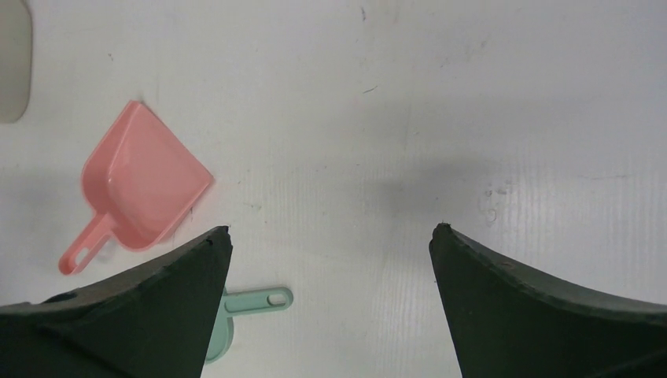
Okay so which is closer to the fingers, the handle near (96, 234) or the pink dustpan? pink dustpan
